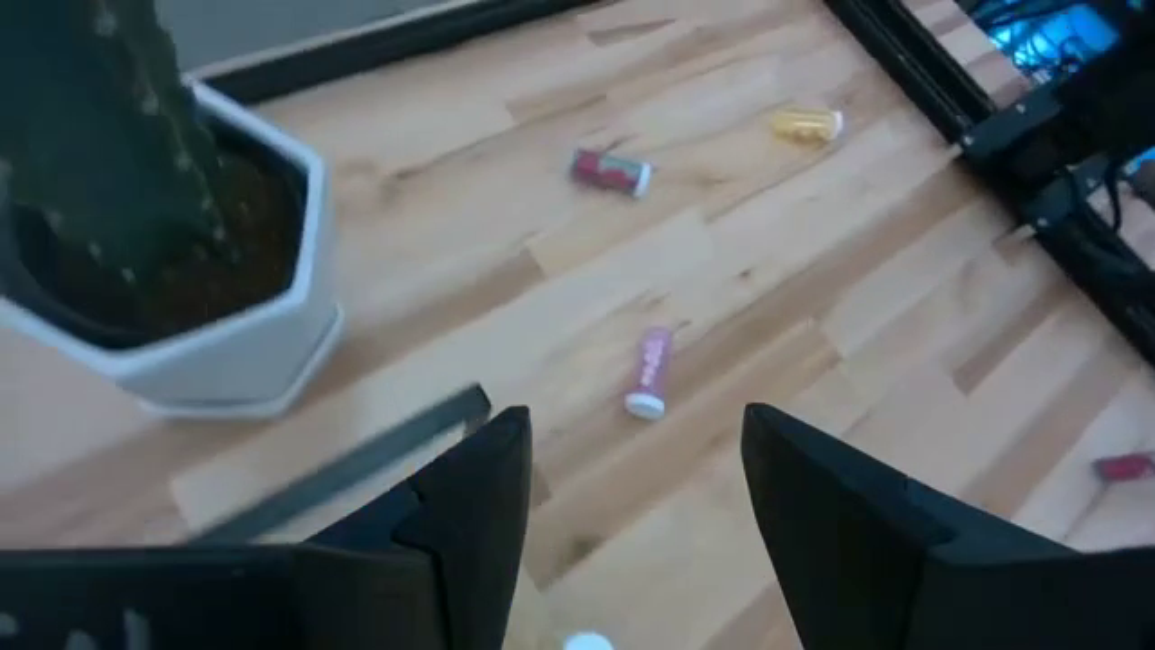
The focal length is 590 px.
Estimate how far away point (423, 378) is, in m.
0.389
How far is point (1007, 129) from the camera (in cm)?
57.9
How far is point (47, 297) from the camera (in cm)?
22.8
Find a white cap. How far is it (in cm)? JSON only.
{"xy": [643, 405], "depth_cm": 40.0}
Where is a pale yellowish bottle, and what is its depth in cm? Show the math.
Position in the image: (803, 125)
Opposite edges: (771, 125), (843, 125)
Size in pixels = 843 − 771 = 72 px
Physical size ≈ 6.6 cm
Distance = focal length × physical size ÷ size in pixels = 590 × 6.6 ÷ 72 = 54.1 cm
